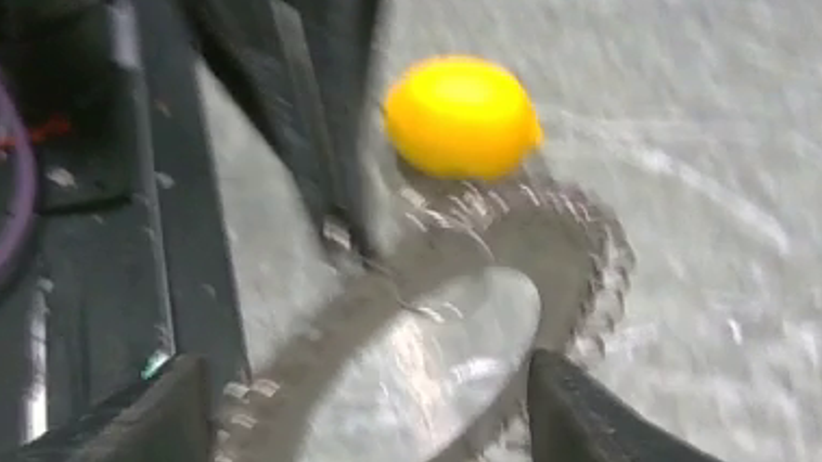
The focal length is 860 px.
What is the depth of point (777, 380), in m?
0.44
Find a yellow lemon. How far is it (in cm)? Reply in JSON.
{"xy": [460, 116], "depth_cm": 46.5}
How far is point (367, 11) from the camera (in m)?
0.21
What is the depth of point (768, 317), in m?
0.46
